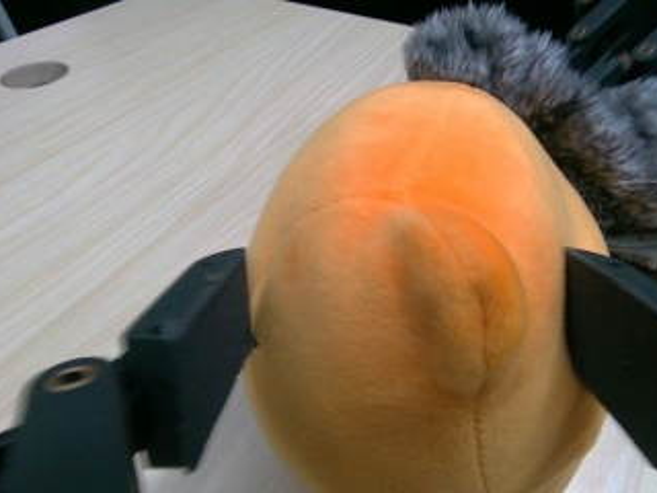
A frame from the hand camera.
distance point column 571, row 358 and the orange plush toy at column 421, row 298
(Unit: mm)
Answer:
37 millimetres
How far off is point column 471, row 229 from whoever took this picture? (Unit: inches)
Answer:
3.1 inches
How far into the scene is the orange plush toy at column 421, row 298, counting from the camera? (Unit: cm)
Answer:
7.9 centimetres
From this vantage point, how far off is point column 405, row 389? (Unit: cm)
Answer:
8.2 centimetres
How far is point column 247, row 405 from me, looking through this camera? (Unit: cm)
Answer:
17.0 centimetres
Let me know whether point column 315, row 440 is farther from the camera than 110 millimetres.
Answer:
No
